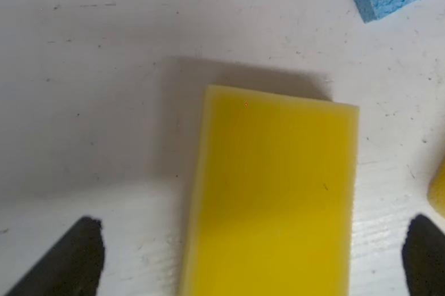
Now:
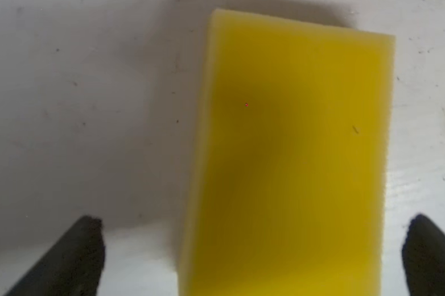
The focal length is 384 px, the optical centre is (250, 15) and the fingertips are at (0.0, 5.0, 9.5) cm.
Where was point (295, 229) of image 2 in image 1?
[275, 274]
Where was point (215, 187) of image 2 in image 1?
[207, 236]
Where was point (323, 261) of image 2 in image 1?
out of view
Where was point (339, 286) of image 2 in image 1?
out of view
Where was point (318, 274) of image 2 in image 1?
out of view
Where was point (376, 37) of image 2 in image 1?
[343, 107]
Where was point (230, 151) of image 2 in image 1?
[221, 206]
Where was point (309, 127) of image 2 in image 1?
[287, 185]
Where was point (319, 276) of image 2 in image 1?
out of view
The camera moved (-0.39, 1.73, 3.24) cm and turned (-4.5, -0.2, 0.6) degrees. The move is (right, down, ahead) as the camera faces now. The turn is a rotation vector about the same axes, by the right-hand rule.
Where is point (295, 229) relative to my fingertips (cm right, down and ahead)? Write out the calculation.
Same point in image 1: (275, 274)
Lens distortion: small
Without the rotation = (275, 274) rotated by (4.5, 0.2, -0.6) degrees = (278, 232)
Shift in x = 278 − 295 = -17 px
Pixels from centre = 278 − 250 = 28 px
Depth = (focal length × move right − pixels from centre × move ahead) / shift = (384 × (-0.39) − 28 × 3.24) / (-17) = (-149.76 − 90.72) / (-17) = -240.48 / (-17) = 14.1 cm
Right of the camera ≈ 1.7 cm
Down from the camera ≈ 7.3 cm
Offset = (right, down, depth) − fingertips = (1.7, 7.3, 14.1) − (0.0, 5.0, 9.5) = (1.7, 2.3, 4.6) cm
Between the fingers? no
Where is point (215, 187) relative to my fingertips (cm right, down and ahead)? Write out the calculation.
Same point in image 1: (207, 236)
Lens distortion: small, but non-square pixels can throw off triangulation
Depth ≈ 12.9 cm
Right of the camera ≈ -1.2 cm
Down from the camera ≈ 5.4 cm
Offset = (right, down, depth) − fingertips = (-1.2, 5.4, 12.9) − (0.0, 5.0, 9.5) = (-1.2, 0.4, 3.4) cm
Between the fingers? no
